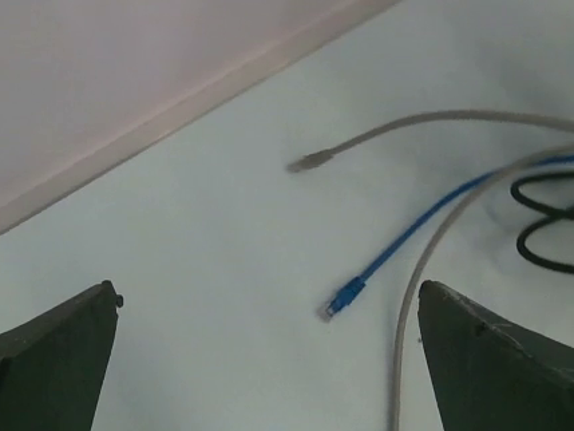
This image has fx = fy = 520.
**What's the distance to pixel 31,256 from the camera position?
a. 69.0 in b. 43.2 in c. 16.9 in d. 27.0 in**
c.

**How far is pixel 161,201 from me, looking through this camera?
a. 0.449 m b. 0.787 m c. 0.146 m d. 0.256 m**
a.

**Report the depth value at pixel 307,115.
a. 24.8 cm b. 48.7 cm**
b.

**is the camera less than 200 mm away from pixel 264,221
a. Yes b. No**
b.

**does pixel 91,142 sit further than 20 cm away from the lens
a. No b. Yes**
b.

